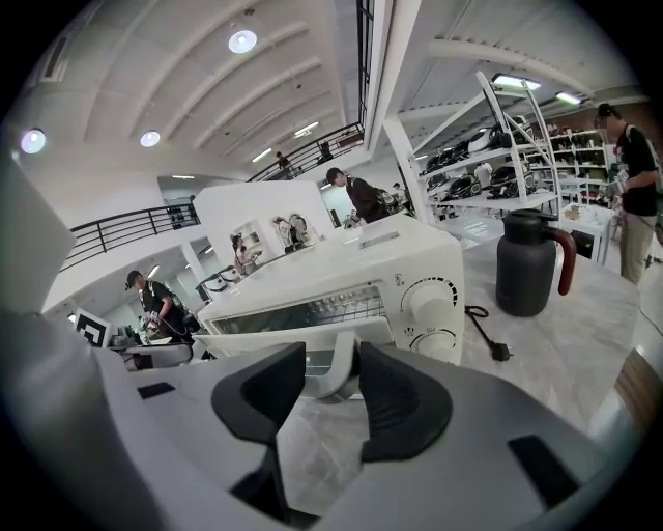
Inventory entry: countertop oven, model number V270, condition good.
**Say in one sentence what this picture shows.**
It shows a gripper's view of a countertop appliance and a jug on a table in a bright, busy indoor workspace.

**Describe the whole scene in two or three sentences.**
A gripper with black-padded jaws is at a white toaster oven on a pale marbled tabletop, with a dark jug and a black power plug beside it. Behind it is a large white hall with several people, loaded shelves and upper levels with dark railings. Round lamps and strip lights shine from the ceiling.

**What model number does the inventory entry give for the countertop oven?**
The model number given is V270.

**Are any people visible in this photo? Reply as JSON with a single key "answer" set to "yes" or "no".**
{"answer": "yes"}

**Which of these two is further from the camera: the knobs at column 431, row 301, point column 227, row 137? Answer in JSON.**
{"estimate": "point column 227, row 137"}

